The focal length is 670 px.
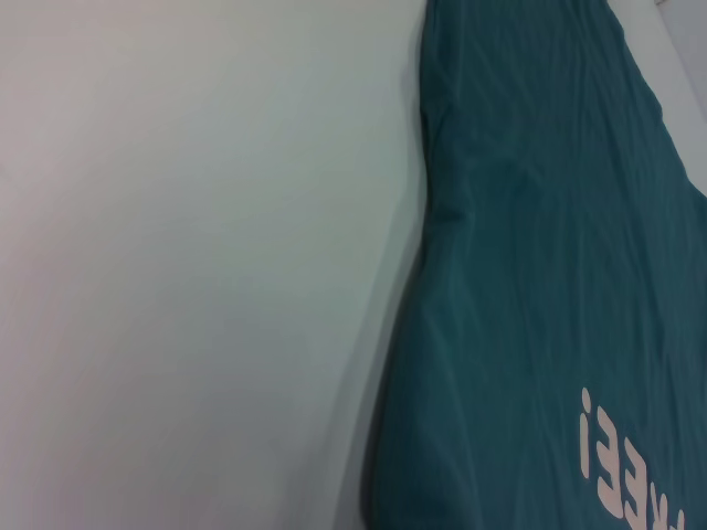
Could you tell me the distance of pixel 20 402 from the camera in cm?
12.8

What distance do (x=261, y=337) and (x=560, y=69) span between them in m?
0.364

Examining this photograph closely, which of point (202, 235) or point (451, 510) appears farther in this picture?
point (451, 510)

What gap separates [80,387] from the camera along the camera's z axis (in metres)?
0.138

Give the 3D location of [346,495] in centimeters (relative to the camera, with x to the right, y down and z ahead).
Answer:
(0.0, 6.5, 19.4)

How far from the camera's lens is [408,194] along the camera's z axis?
0.871 ft

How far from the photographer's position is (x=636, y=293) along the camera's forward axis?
479 millimetres

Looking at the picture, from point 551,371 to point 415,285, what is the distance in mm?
110

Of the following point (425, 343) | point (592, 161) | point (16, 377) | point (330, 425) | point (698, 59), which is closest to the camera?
point (16, 377)

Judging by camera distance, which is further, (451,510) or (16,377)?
(451,510)

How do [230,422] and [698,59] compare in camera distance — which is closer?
[230,422]

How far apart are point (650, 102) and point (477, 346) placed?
52.0 centimetres

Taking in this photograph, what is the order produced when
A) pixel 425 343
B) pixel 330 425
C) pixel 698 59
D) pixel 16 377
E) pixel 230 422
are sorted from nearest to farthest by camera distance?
pixel 16 377 → pixel 230 422 → pixel 330 425 → pixel 425 343 → pixel 698 59

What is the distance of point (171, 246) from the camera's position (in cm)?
16.6

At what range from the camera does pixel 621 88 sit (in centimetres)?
59.5

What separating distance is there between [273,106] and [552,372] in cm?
19.3

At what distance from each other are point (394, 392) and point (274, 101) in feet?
0.330

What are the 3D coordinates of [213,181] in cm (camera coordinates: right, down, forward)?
(-3.6, -2.4, 18.3)

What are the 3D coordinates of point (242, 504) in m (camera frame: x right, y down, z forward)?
(-0.025, 0.057, 0.164)

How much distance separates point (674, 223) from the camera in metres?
0.636

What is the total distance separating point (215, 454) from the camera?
0.161 m

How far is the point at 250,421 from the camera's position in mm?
172

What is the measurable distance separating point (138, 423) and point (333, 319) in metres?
0.076
